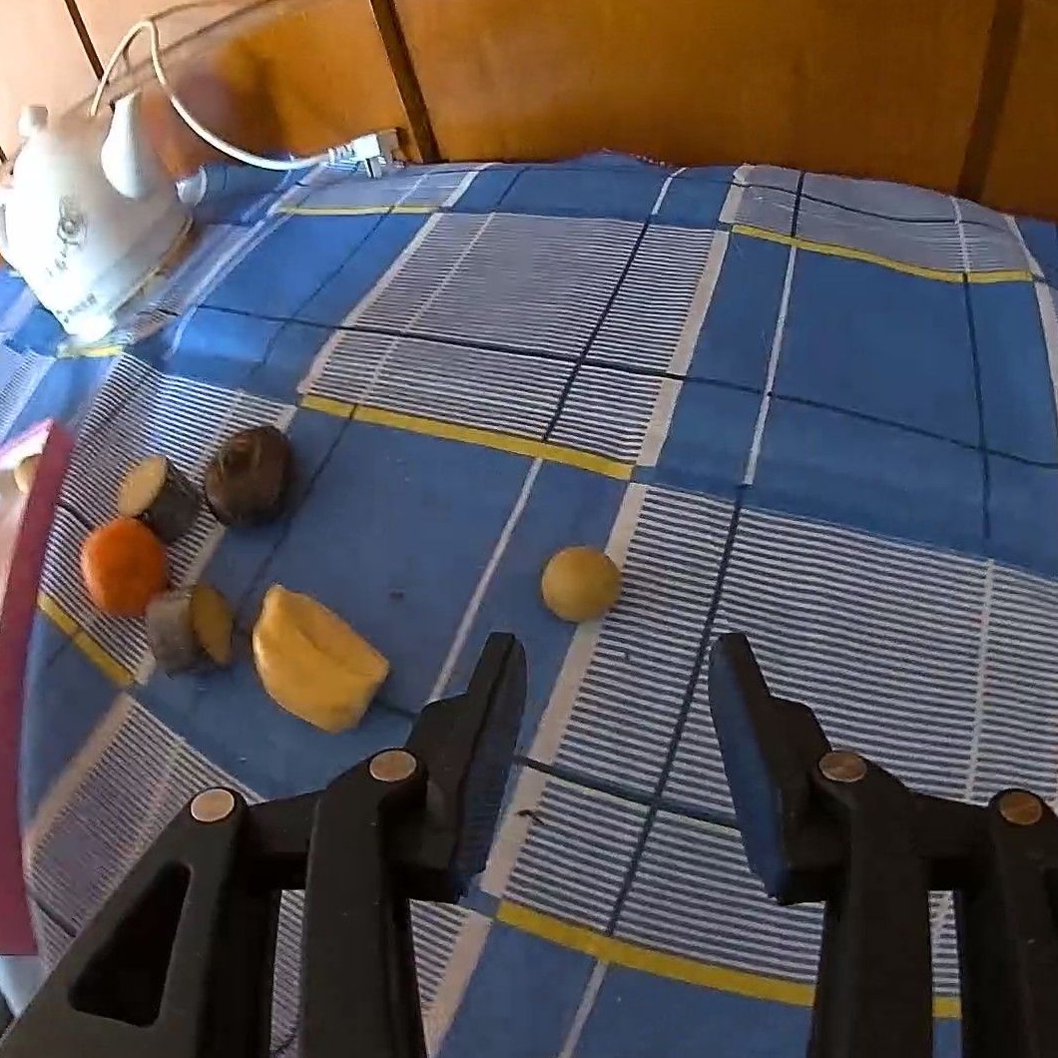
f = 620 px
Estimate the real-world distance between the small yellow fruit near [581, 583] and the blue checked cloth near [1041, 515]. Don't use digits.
One hundred seventy-five millimetres

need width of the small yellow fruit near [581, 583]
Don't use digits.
Twenty-five millimetres

